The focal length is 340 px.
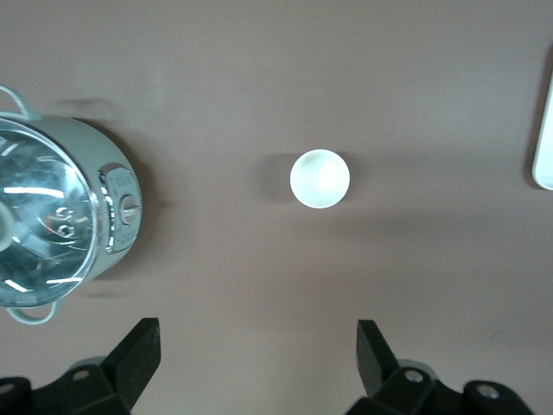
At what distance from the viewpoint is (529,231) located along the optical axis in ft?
1.726

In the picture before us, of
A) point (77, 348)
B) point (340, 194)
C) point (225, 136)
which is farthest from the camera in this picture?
point (77, 348)

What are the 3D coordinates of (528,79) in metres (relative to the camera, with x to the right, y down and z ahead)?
(0.358, -0.190, 0.477)

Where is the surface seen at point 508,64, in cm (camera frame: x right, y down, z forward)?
(32.7, -20.9, 47.3)

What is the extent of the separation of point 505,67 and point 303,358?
0.556m

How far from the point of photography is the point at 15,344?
1.981 ft

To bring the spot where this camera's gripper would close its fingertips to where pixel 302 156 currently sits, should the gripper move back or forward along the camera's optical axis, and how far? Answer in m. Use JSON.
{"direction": "forward", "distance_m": 0.311}

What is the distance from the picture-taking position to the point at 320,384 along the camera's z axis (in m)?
0.601

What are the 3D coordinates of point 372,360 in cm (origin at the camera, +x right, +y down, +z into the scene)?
(3.5, 5.5, 12.3)

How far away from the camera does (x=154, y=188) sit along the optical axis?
53.1cm

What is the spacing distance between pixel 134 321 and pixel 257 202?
30.7 cm

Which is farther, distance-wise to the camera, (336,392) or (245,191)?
(336,392)

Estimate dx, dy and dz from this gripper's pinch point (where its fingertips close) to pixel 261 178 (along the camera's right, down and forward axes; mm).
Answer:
(-17, -113, 358)

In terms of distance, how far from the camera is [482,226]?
52.7 cm

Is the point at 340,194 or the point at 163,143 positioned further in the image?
the point at 163,143

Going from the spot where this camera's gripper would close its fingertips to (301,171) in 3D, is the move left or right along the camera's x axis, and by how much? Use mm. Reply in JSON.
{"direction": "right", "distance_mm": 42}

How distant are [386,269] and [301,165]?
22.6cm

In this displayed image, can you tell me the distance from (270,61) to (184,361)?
1.725 ft

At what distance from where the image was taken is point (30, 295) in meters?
0.443

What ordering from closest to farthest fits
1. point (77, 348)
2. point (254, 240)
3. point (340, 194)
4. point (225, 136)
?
point (340, 194) < point (225, 136) < point (254, 240) < point (77, 348)

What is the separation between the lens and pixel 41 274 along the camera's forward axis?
1.525 feet

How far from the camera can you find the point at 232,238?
1.789ft

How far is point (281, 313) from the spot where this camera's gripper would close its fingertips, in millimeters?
423

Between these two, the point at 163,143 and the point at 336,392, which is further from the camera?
the point at 336,392

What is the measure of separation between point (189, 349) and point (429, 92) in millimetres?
577

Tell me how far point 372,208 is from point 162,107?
358 millimetres

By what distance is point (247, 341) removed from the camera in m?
0.587
